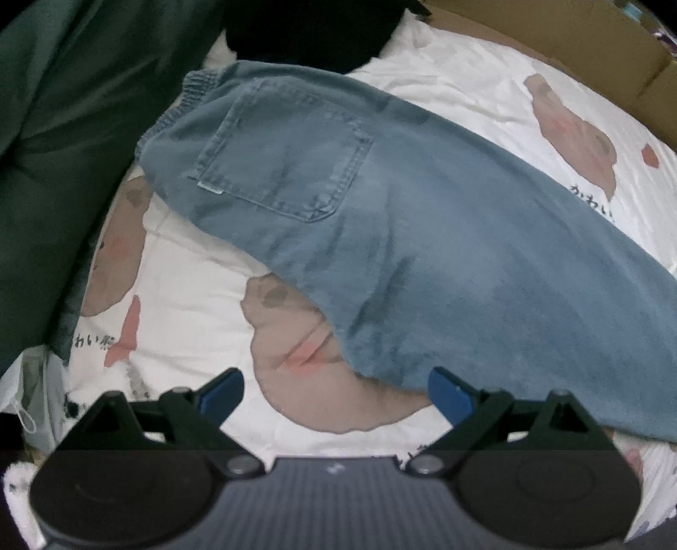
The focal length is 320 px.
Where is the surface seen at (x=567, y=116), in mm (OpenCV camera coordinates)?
(361, -285, 331)

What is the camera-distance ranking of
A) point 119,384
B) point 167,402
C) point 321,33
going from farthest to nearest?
point 321,33 > point 119,384 > point 167,402

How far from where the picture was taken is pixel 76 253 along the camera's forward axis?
323mm

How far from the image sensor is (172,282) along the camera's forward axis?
0.307 metres

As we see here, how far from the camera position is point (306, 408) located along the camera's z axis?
0.275 m

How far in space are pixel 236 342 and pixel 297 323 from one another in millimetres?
62

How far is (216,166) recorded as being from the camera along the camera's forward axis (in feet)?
0.931

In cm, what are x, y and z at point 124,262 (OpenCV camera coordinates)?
(-26.1, -4.2, 32.0)

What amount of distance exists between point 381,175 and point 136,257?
0.974ft

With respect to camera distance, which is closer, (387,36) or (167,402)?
(167,402)

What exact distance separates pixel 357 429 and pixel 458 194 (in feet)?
0.836

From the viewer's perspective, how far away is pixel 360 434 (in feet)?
0.881

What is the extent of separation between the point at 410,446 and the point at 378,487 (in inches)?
9.57

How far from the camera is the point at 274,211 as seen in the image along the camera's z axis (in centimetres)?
28.8

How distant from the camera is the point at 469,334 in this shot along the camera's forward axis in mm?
277

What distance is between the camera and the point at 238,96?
11.12 inches

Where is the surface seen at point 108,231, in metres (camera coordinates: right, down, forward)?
(-0.306, -0.088, 0.332)

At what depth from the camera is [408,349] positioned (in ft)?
0.902

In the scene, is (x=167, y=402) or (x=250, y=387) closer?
(x=167, y=402)

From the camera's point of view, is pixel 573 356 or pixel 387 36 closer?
pixel 573 356

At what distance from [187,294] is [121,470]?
0.281 metres

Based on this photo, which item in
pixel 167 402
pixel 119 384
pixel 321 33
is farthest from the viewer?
pixel 321 33

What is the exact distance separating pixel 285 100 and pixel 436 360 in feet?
1.020
